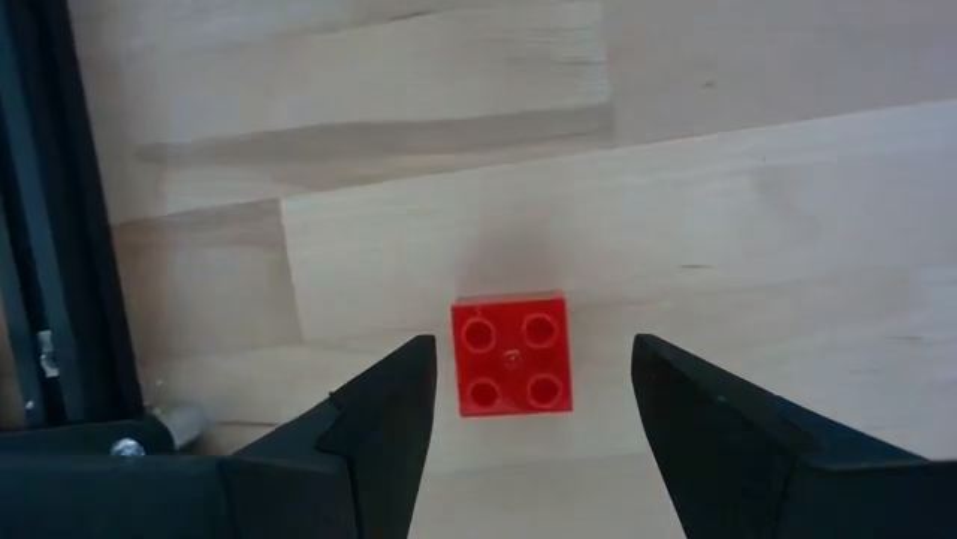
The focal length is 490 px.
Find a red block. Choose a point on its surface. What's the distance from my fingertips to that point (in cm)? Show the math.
Where the fingertips would meet: pixel (528, 359), depth ≈ 11.0 cm
Red block: pixel (512, 355), depth ≈ 13.3 cm
Ahead = object depth - fingertip depth = 13.3 - 11.0 = 2.3 cm
Right of the fingertips ≈ -0.2 cm
Down from the fingertips ≈ 0.3 cm
Straight-line distance = sqrt(ahead^2 + right^2 + down^2) = sqrt(2.3^2 + (-0.2)^2 + 0.3^2) = 2.3 cm
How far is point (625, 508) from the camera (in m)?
0.156
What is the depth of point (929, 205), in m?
0.141
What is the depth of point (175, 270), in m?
0.157
